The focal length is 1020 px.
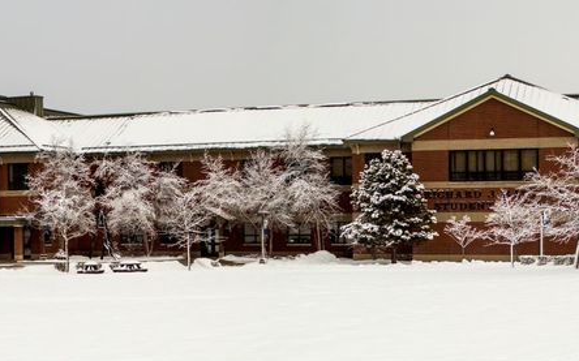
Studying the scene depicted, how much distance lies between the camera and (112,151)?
212ft

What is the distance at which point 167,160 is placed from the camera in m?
64.9

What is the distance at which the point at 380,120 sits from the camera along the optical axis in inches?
2556

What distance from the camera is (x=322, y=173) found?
2427 inches

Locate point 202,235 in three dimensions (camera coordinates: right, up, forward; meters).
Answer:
(-5.38, -3.39, 63.14)

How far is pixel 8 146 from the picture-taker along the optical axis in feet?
208

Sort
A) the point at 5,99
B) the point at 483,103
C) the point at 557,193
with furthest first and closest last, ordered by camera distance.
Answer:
the point at 5,99, the point at 483,103, the point at 557,193

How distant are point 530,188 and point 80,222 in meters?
25.9

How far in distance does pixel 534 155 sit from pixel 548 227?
9065mm

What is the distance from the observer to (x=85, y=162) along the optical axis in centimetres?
6501

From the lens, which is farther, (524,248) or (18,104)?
(18,104)

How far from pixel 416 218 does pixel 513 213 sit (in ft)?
16.3

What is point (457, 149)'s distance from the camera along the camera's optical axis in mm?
57828

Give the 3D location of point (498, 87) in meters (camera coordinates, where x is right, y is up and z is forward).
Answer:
(11.99, 5.29, 59.85)

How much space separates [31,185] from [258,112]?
16.1 meters

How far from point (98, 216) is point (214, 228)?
25.1 feet

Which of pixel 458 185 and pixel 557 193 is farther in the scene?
pixel 458 185

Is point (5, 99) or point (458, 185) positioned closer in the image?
point (458, 185)

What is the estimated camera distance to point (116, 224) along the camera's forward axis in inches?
2390

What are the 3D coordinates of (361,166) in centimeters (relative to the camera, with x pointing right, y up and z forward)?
(419, 83, 5988)

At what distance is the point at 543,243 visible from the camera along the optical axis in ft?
176

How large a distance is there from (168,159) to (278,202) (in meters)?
9.50

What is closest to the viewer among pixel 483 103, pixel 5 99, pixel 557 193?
pixel 557 193
